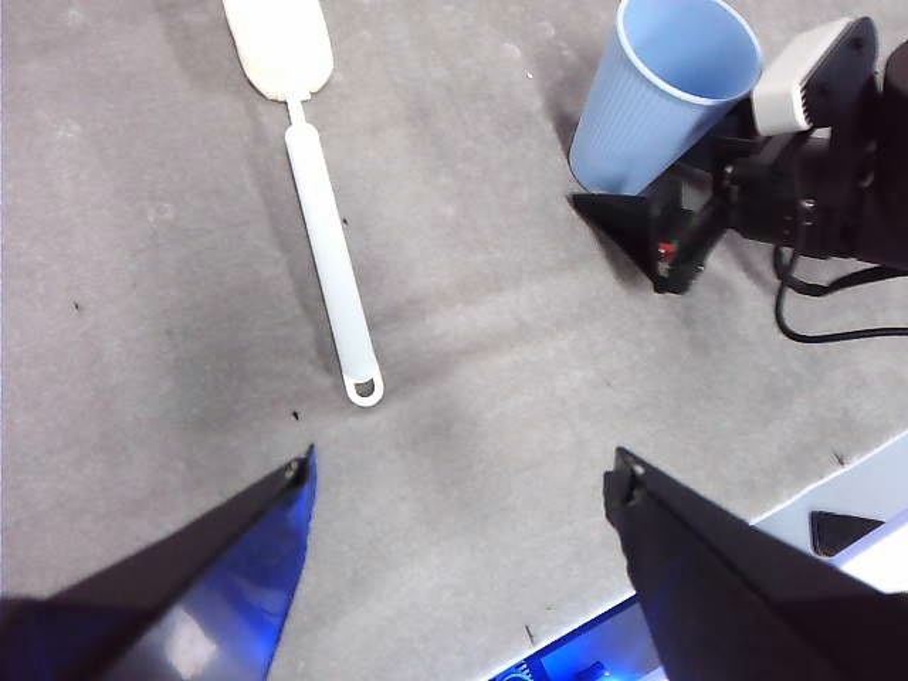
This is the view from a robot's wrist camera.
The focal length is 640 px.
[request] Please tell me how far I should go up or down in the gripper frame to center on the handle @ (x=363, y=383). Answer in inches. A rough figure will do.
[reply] down: 3
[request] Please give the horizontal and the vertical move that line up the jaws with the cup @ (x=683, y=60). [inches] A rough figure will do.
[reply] right: 5, up: 4
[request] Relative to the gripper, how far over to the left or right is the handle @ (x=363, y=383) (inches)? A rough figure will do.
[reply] left: 2
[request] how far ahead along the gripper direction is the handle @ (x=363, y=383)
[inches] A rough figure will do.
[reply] 8
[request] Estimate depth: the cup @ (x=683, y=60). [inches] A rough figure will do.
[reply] 16
